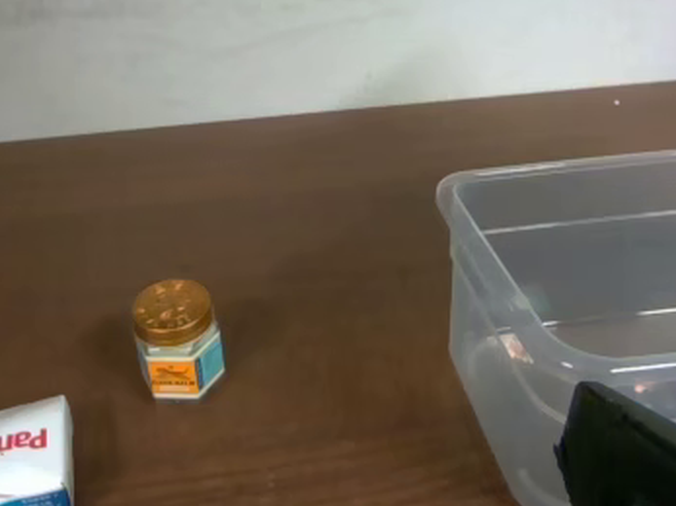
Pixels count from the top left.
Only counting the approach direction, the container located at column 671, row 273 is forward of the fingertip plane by 8 in.
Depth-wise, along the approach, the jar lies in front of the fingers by 7 in.
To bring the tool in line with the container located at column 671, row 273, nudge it right.
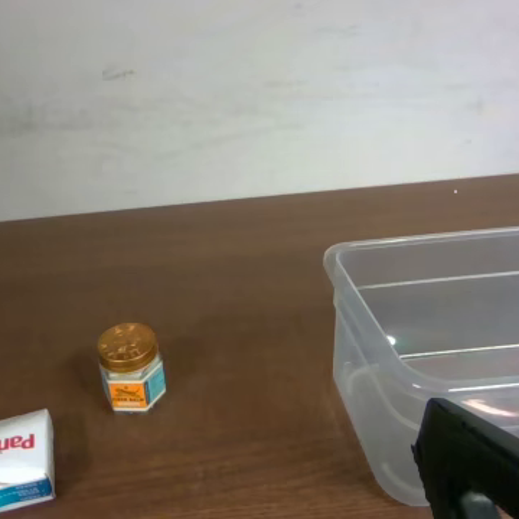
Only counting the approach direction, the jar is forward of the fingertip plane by 7 in.
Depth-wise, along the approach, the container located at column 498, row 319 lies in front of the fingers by 8 in.
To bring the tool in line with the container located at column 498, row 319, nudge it right.
